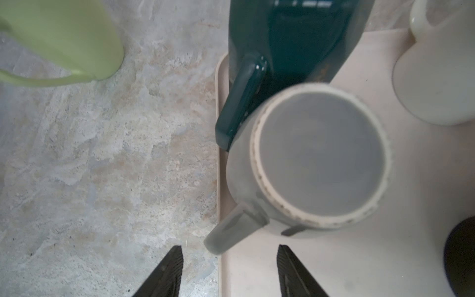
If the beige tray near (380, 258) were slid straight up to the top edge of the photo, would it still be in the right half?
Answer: yes
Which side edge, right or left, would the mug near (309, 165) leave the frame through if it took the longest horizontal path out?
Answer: left
